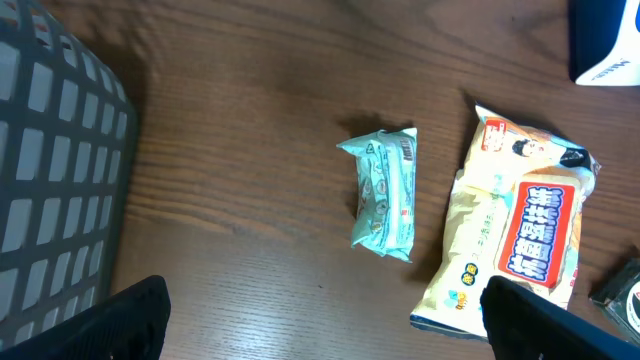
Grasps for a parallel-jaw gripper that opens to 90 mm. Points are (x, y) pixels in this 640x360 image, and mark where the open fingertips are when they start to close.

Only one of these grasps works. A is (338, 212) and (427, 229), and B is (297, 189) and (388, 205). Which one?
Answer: A

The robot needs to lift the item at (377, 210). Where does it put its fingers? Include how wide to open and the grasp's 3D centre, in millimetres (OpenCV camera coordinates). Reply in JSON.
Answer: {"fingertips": [[346, 187], [419, 193]], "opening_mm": 71, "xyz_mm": [58, 10, 309]}

